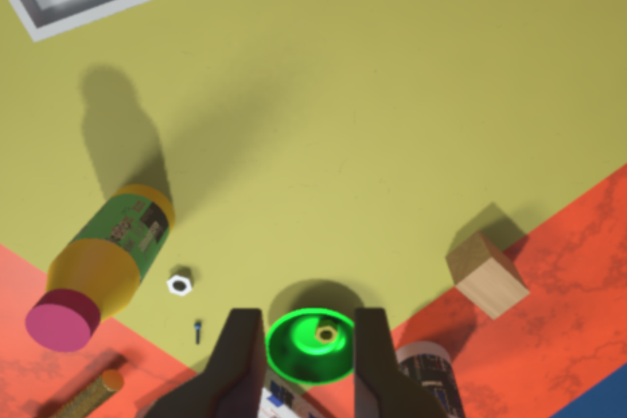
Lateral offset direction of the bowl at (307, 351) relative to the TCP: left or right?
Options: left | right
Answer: left
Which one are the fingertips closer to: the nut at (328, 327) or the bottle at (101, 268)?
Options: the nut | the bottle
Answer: the bottle
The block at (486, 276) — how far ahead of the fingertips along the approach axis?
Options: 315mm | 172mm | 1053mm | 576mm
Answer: 172mm
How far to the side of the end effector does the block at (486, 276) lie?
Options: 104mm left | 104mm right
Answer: 104mm right
